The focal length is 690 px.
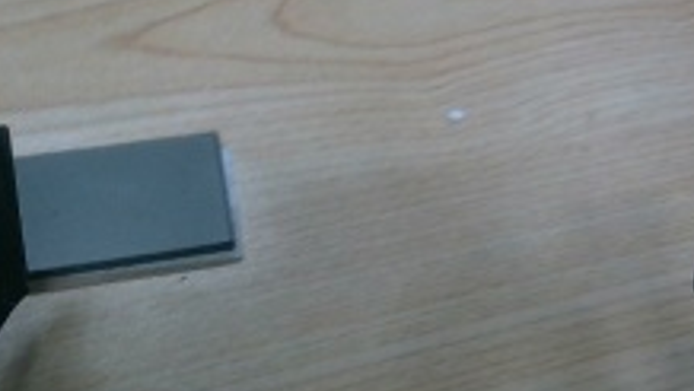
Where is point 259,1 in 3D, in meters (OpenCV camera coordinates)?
(-0.018, -0.040, 0.137)

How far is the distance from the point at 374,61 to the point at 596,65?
4.5 centimetres

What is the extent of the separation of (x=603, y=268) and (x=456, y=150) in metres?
0.031

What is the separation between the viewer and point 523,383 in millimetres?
109

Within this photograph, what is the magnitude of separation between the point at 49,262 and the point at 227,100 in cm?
4.2

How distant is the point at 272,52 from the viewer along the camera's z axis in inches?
5.18

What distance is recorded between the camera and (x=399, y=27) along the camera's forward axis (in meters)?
0.138

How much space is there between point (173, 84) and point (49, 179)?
2.9 centimetres

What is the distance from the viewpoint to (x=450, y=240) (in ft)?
0.387

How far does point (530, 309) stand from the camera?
11.4 centimetres

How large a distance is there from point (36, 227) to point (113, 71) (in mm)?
34

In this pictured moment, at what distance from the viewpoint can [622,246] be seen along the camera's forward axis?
0.398 feet

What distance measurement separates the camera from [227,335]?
0.106m

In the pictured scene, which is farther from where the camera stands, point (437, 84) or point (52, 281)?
point (437, 84)

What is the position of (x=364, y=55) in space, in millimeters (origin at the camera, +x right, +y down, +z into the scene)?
(3, -27, 134)

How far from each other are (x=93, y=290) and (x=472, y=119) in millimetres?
73

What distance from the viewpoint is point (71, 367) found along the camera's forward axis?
10.1 cm

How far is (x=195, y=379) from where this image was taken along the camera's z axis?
103mm

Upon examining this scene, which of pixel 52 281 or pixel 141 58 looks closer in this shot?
pixel 52 281

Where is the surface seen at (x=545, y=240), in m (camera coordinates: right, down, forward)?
(0.033, 0.007, 0.120)
